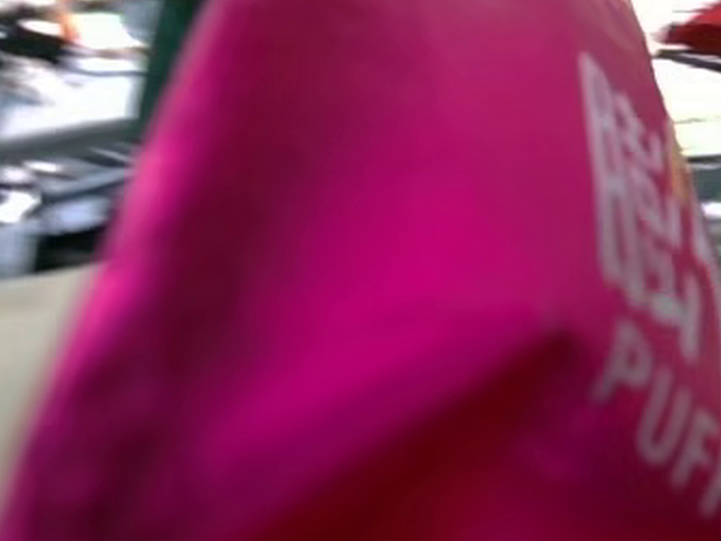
Distance of the bag located at (424,294) from the lens?
1.8 inches.

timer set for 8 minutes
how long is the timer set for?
8 minutes

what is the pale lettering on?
the pale lettering is on the pink bag.

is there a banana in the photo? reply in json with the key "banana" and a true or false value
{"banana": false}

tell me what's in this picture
a blurry close-up of a shiny pink snack bag with pale lettering, in front of a cluttered, out-of-focus background.

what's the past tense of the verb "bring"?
brought

